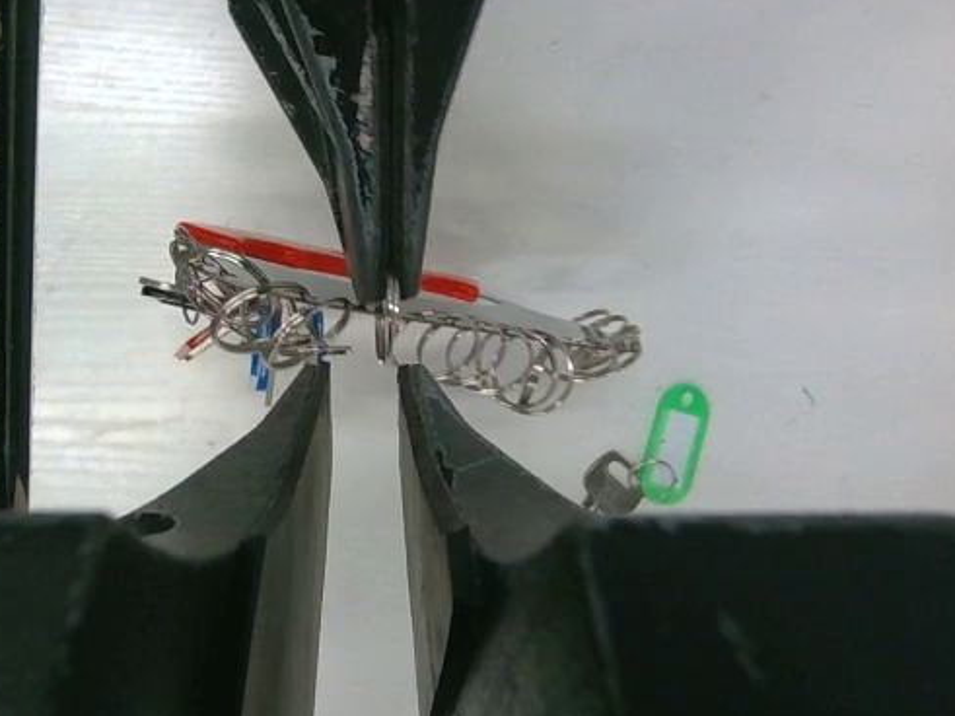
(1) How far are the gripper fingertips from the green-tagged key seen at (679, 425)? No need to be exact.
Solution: 20cm
